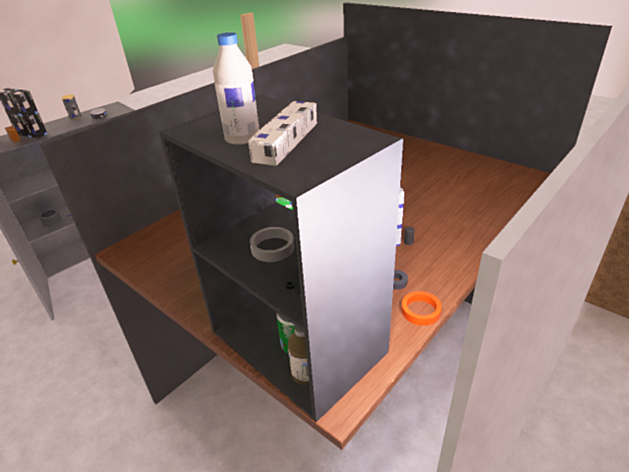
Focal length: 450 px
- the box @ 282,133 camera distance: 28.0 in
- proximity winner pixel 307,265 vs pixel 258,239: pixel 307,265
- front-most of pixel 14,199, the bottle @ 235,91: the bottle @ 235,91
